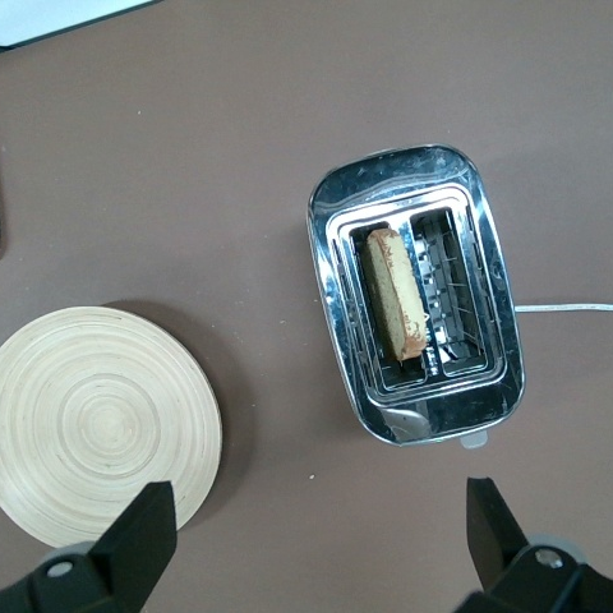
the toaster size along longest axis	24.6 cm.
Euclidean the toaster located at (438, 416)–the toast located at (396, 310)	10.1 cm.
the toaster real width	15.6 cm.
